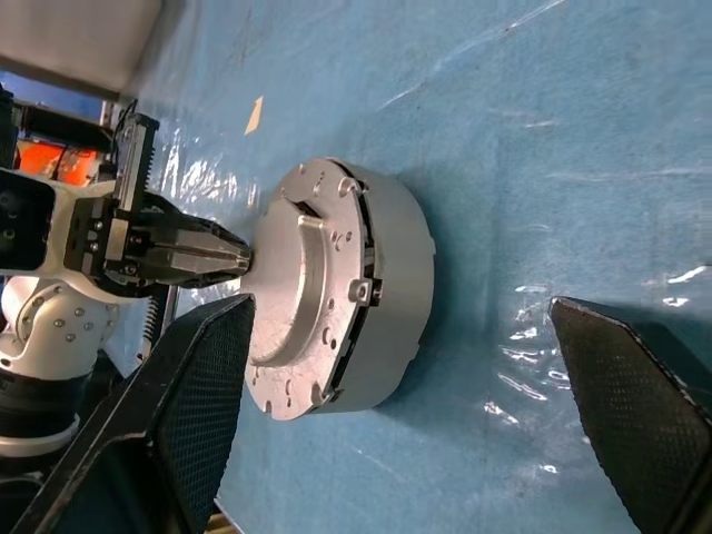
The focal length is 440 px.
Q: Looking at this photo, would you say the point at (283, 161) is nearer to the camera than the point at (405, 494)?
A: no
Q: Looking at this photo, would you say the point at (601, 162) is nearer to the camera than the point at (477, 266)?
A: yes
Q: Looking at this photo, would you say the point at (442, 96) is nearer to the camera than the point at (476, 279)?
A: no
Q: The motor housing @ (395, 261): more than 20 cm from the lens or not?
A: no
